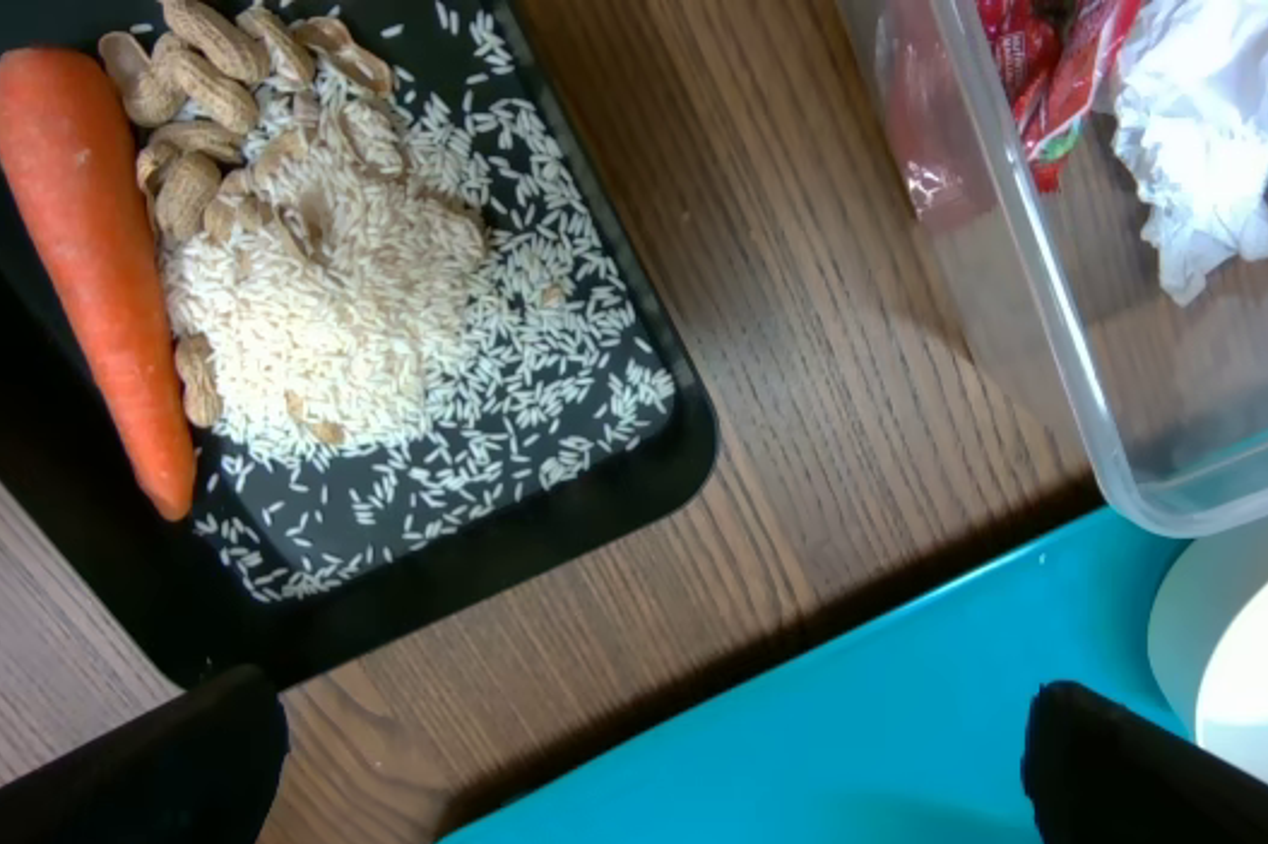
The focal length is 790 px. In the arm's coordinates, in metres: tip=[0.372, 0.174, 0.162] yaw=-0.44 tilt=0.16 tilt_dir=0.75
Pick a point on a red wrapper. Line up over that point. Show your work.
Red wrapper: pixel (1035, 70)
Spot straight below the gripper: (625, 385)
Gap right in the image ~ 0.108 m
Gap up in the image ~ 0.092 m
Image right, in the arm's axes = (cos(yaw), sin(yaw)) = (cos(-0.44), sin(-0.44)) = (0.905, -0.426)
Image up, in the arm's axes = (-sin(yaw), cos(yaw)) = (0.426, 0.905)
Move = gap right * image right + gap up * image up = 0.108 * (0.905, -0.426) + 0.092 * (0.426, 0.905) = (0.137, 0.037) m
Target = tip + move = (0.372, 0.174) + (0.137, 0.037) = (0.509, 0.211) m
Distance to move = sqrt(0.137**2 + 0.037**2) = 0.142 m
Lined up to begin with (within 0.02 m)? 0.142 >= 0.02, so no
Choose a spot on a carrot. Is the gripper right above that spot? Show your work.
Carrot: pixel (99, 265)
Spot straight below the gripper: (625, 385)
Gap right in the image ~ -0.144 m
Gap up in the image ~ 0.040 m
Image right, in the arm's axes = (cos(yaw), sin(yaw)) = (cos(-0.44), sin(-0.44)) = (0.905, -0.426)
Image up, in the arm's axes = (-sin(yaw), cos(yaw)) = (0.426, 0.905)
Move = gap right * image right + gap up * image up = -0.144 * (0.905, -0.426) + 0.040 * (0.426, 0.905) = (-0.113, 0.098) m
Target = tip + move = (0.372, 0.174) + (-0.113, 0.098) = (0.259, 0.272) m
Distance to move = sqrt((-0.113)**2 + 0.098**2) = 0.150 m
Lined up (within 0.02 m)? 0.150 >= 0.02, so no
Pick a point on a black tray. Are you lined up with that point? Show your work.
Black tray: pixel (605, 458)
Spot straight below the gripper: (625, 385)
Gap right in the image ~ -0.007 m
Gap up in the image ~ -0.025 m
Image right, in the arm's axes = (cos(yaw), sin(yaw)) = (cos(-0.44), sin(-0.44)) = (0.905, -0.426)
Image up, in the arm's axes = (-sin(yaw), cos(yaw)) = (0.426, 0.905)
Move = gap right * image right + gap up * image up = -0.007 * (0.905, -0.426) + (-0.025) * (0.426, 0.905) = (-0.017, -0.020) m
Target = tip + move = (0.372, 0.174) + (-0.017, -0.020) = (0.355, 0.154) m
Distance to move = sqrt((-0.017)**2 + (-0.020)**2) = 0.026 m
Lined up (within 0.02 m)? 0.026 >= 0.02, so no
